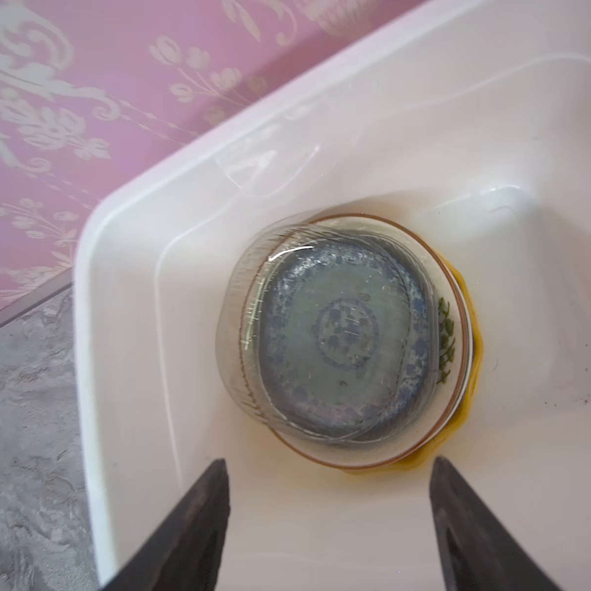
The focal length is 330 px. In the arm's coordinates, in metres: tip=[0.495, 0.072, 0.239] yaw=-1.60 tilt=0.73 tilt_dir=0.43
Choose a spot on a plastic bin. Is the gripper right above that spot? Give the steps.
Plastic bin: pixel (363, 128)
Spot straight below the gripper: (406, 400)
Gap right in the image ≈ -0.004 m
Gap up in the image ≈ 0.150 m
Image right, in the arm's axes = (cos(yaw), sin(yaw)) = (cos(-1.60), sin(-1.60)) = (-0.029, -1.000)
Image up, in the arm's axes = (-sin(yaw), cos(yaw)) = (1.000, -0.029)
Move = gap right × image right + gap up × image up = -0.004 × (-0.029, -1.000) + 0.150 × (1.000, -0.029) = (0.150, 0.000) m
Target = tip + move = (0.495, 0.072) + (0.150, 0.000) = (0.645, 0.072) m
Length of the move = √(0.150² + 0.000²) = 0.150 m
Lined up (within 0.02 m)? 0.150 ≥ 0.02, so no
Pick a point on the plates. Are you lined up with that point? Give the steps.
Plates: pixel (337, 338)
Spot straight below the gripper: (406, 400)
Gap right in the image ≈ -0.054 m
Gap up in the image ≈ 0.043 m
Image right, in the arm's axes = (cos(yaw), sin(yaw)) = (cos(-1.60), sin(-1.60)) = (-0.029, -1.000)
Image up, in the arm's axes = (-sin(yaw), cos(yaw)) = (1.000, -0.029)
Move = gap right × image right + gap up × image up = -0.054 × (-0.029, -1.000) + 0.043 × (1.000, -0.029) = (0.045, 0.053) m
Target = tip + move = (0.495, 0.072) + (0.045, 0.053) = (0.540, 0.125) m
Length of the move = √(0.045² + 0.053²) = 0.070 m
Lined up (within 0.02 m)? 0.070 ≥ 0.02, so no
